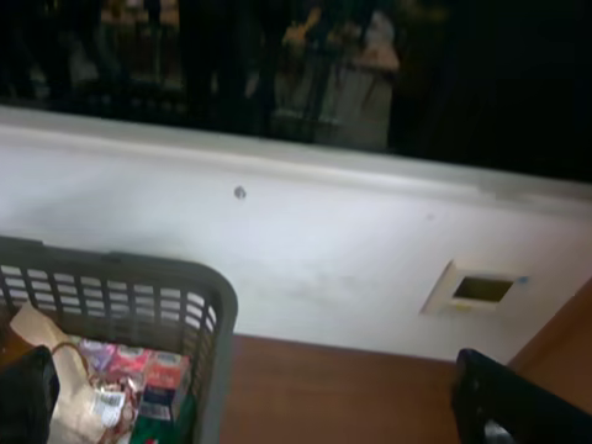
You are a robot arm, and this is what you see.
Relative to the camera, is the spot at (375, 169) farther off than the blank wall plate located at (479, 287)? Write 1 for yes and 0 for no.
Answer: 0
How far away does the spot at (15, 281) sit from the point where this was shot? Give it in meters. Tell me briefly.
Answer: 0.509 m.
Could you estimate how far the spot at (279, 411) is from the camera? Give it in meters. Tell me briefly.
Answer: 0.674 m, roughly.
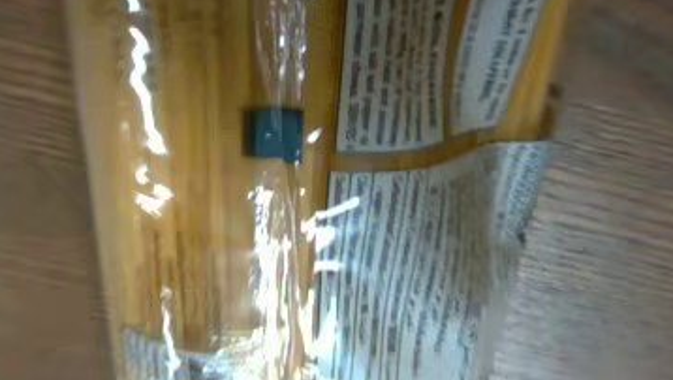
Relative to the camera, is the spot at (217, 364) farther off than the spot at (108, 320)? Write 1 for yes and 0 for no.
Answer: 0
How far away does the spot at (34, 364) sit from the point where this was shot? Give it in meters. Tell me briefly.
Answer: 0.153 m.
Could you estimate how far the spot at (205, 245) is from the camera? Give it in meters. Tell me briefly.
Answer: 0.100 m, roughly.
